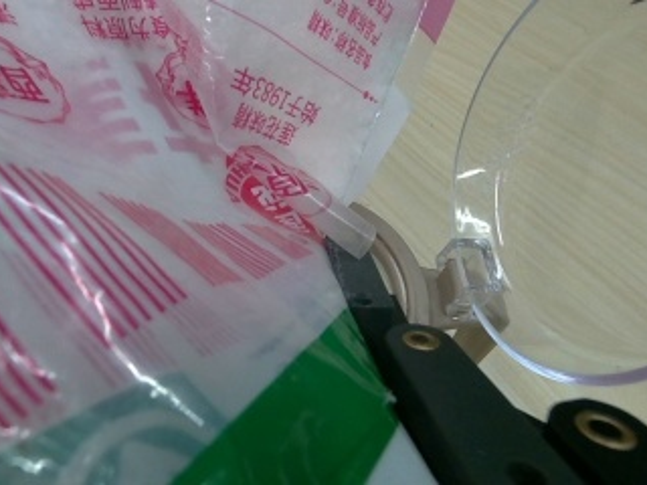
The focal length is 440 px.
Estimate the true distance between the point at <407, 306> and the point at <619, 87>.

Approx. 31.4 cm.

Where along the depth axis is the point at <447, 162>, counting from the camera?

Approx. 28.5 cm.

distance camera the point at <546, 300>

Approx. 23.7 cm.

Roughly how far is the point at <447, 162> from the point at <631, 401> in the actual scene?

Approx. 15.5 cm.

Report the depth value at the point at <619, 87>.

Approx. 33.0 cm.

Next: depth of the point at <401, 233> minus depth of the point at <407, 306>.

Approx. 14.3 cm.

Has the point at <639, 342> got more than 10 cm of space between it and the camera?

Yes.

